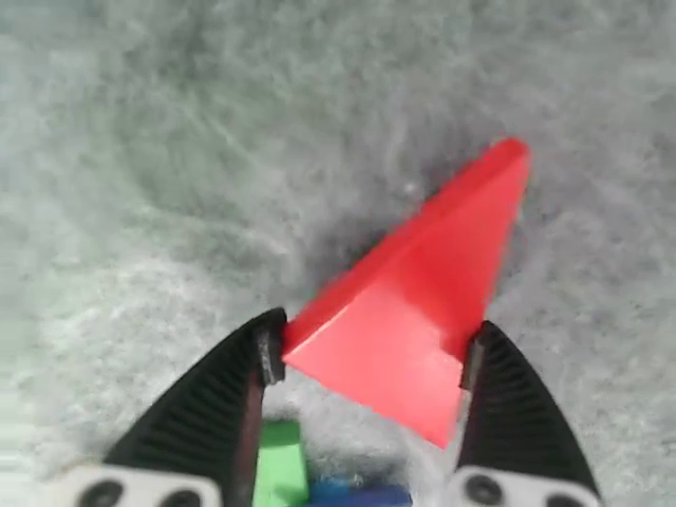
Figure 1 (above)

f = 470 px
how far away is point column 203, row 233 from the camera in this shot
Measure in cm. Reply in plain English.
Close to 10.9 centimetres.

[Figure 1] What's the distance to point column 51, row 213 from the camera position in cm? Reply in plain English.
Maybe 10.3 centimetres.

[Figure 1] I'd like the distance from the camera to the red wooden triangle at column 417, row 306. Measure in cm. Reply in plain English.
About 10.7 centimetres from the camera.

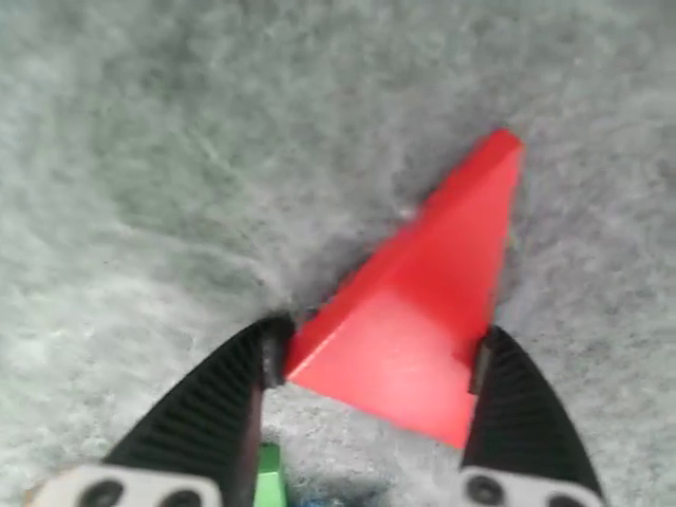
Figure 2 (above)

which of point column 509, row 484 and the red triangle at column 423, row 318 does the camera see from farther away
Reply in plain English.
The red triangle at column 423, row 318, it's more distant.

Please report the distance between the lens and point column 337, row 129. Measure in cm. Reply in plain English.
8.4 centimetres.

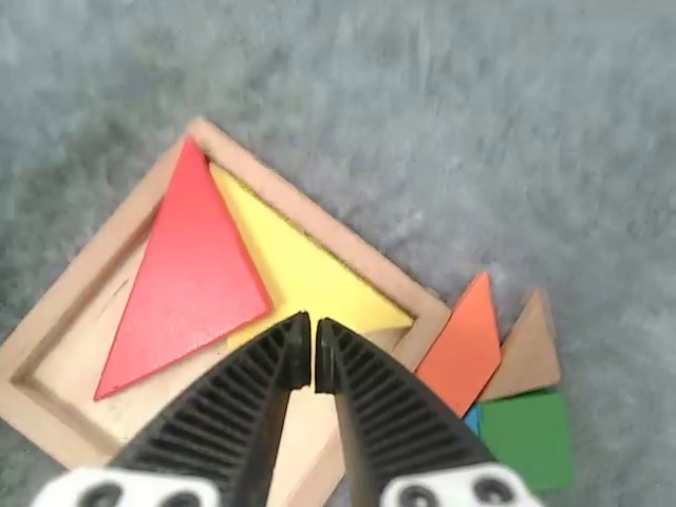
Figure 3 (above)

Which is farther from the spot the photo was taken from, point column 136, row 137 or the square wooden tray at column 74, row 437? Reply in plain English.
Point column 136, row 137.

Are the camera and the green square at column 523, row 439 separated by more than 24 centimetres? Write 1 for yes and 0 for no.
0

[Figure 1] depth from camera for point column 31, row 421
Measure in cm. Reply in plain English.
Depth: 14.3 centimetres.

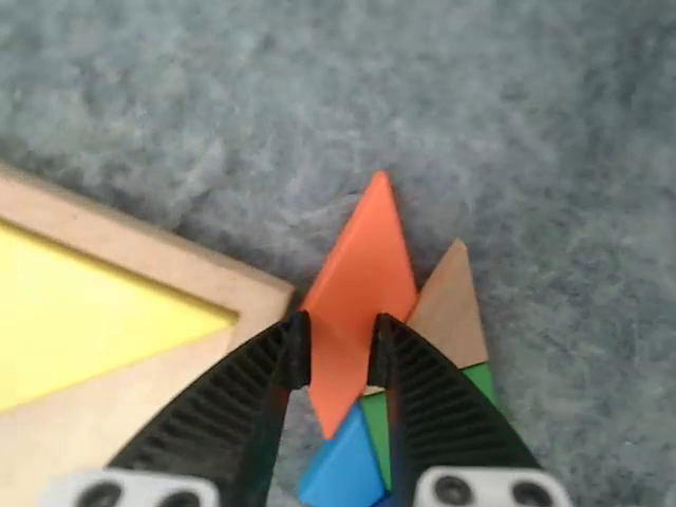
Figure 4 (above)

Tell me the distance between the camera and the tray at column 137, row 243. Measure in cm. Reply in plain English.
Close to 11.4 centimetres.

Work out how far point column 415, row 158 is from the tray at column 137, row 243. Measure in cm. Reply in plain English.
The distance is about 7.0 centimetres.

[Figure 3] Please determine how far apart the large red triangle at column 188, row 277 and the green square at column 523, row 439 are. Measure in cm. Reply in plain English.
Close to 13.9 centimetres.

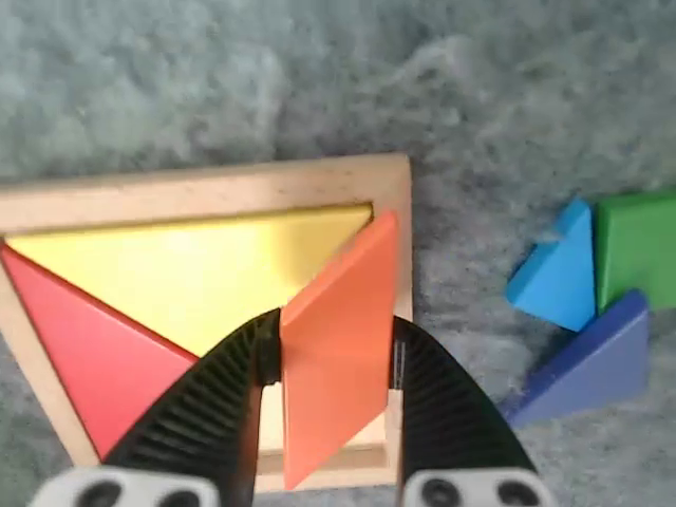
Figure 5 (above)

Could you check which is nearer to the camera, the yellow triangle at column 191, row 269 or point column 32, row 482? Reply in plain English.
I'd say the yellow triangle at column 191, row 269.

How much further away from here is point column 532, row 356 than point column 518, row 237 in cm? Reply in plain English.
My estimate is 2.2 centimetres.

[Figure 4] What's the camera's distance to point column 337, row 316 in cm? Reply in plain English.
Looks like 12.4 centimetres.

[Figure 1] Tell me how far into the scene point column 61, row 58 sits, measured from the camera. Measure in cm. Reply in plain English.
Roughly 8.5 centimetres.

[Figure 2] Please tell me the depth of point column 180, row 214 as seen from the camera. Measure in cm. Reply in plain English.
Roughly 9.2 centimetres.

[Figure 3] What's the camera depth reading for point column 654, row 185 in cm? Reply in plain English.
It's roughly 20.8 centimetres from the lens.

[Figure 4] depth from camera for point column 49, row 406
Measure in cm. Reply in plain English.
Roughly 12.9 centimetres.

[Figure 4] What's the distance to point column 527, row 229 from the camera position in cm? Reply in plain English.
It's roughly 12.3 centimetres from the lens.

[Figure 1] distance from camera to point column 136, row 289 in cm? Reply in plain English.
Depth: 11.7 centimetres.

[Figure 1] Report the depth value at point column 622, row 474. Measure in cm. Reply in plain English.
Around 18.4 centimetres.

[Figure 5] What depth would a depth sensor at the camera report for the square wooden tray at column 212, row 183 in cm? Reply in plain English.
12.3 centimetres or so.

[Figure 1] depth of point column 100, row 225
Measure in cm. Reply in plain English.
Close to 10.6 centimetres.

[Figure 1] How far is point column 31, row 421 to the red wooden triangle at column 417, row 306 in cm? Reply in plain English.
12.2 centimetres

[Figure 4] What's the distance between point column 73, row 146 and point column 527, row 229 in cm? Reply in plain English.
Around 11.5 centimetres.

